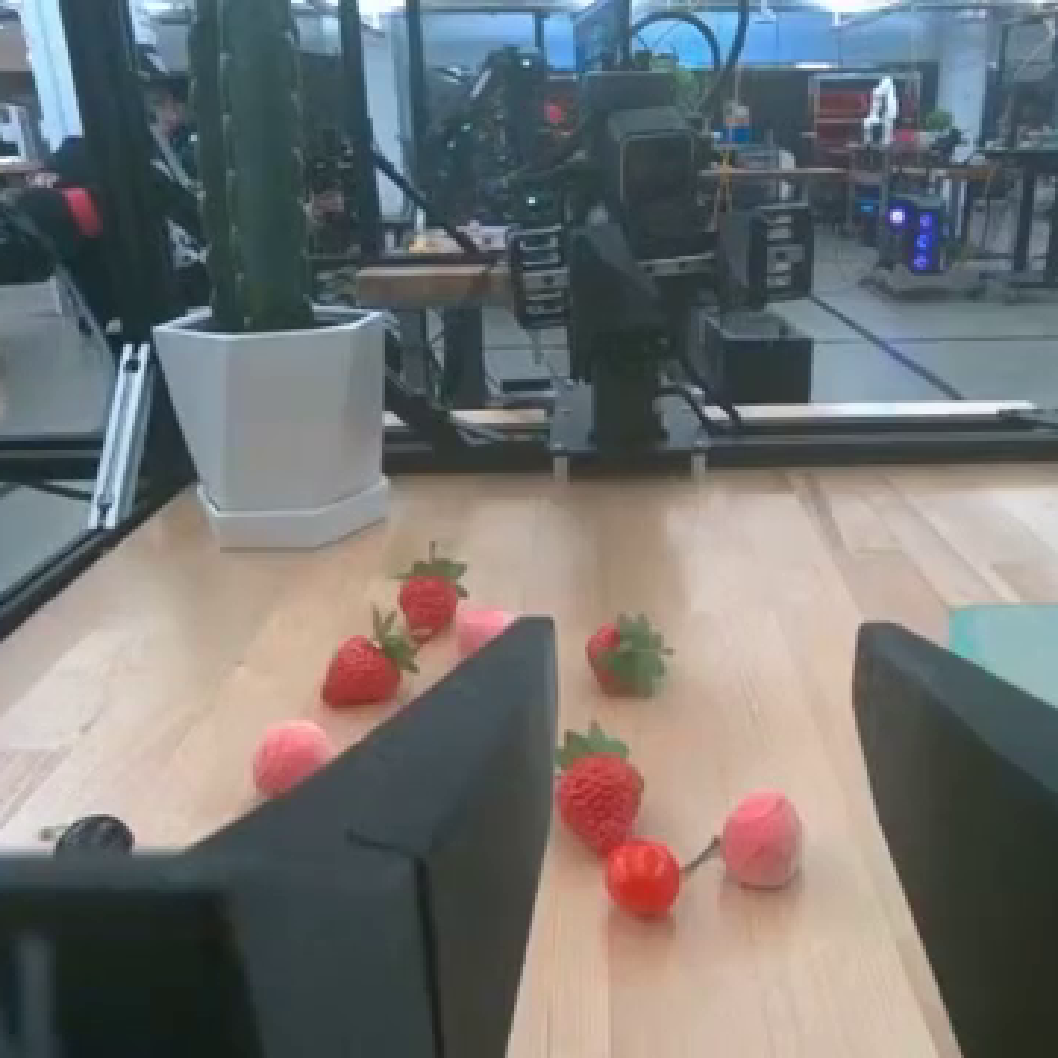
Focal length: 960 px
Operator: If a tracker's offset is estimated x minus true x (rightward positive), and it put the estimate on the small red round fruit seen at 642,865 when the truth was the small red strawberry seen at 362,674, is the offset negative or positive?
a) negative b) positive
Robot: b
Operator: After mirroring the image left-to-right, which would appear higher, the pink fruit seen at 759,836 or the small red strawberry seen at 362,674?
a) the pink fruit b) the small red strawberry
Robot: b
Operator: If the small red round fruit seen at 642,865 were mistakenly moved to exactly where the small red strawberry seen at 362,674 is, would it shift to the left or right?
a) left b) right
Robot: a
